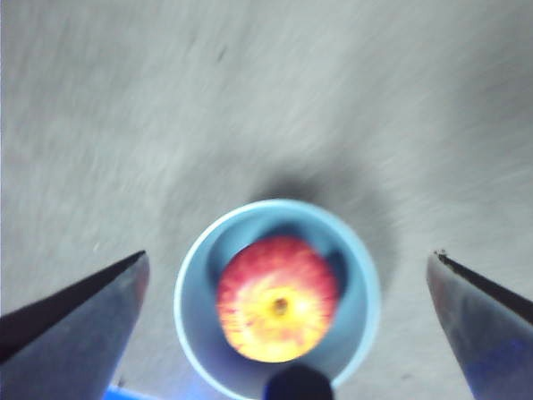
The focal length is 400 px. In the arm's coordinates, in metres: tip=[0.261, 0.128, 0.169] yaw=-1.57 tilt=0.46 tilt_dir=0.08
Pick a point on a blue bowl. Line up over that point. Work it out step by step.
Blue bowl: at (241, 378)
Spot straight below the gripper: (298, 242)
Error right in the image ≈ -0.033 m
Error up in the image ≈ -0.084 m
Image right, in the arm's axes = (cos(yaw), sin(yaw)) = (cos(-1.57), sin(-1.57)) = (0.001, -1.000)
Image up, in the arm's axes = (-sin(yaw), cos(yaw)) = (1.000, 0.001)
Move = error right · image right + error up · image up = -0.033 · (0.001, -1.000) + (-0.084) · (1.000, 0.001) = (-0.084, 0.033) m
New position = tip + move = (0.261, 0.128) + (-0.084, 0.033) = (0.177, 0.161) m
Length of the move = √((-0.084)² + 0.033²) = 0.090 m
Lined up before the move (within 0.02 m)? 0.090 ≥ 0.02, so no
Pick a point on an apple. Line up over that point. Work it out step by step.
Apple: at (277, 292)
Spot straight below the gripper: (298, 242)
Error right in the image ≈ -0.011 m
Error up in the image ≈ -0.029 m
Image right, in the arm's axes = (cos(yaw), sin(yaw)) = (cos(-1.57), sin(-1.57)) = (0.001, -1.000)
Image up, in the arm's axes = (-sin(yaw), cos(yaw)) = (1.000, 0.001)
Move = error right · image right + error up · image up = -0.011 · (0.001, -1.000) + (-0.029) · (1.000, 0.001) = (-0.029, 0.011) m
New position = tip + move = (0.261, 0.128) + (-0.029, 0.011) = (0.232, 0.139) m
Length of the move = √((-0.029)² + 0.011²) = 0.031 m
Lined up before the move (within 0.02 m)? 0.031 ≥ 0.02, so no
